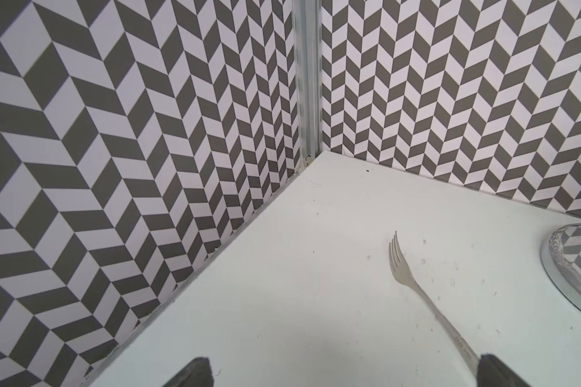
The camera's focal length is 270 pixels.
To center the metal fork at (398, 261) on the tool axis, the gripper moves 7.9 cm right and 10.4 cm down.
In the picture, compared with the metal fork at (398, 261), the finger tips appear lower.
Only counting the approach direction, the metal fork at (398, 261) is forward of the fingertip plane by 18.4 cm.
